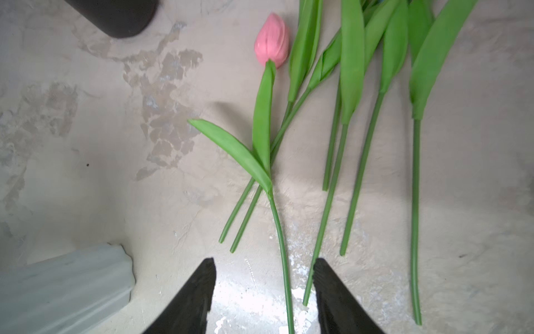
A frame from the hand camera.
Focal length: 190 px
Hey, how wide's the pink tulip? I need it in mm. No need to be exact. Digits only.
Answer: 35
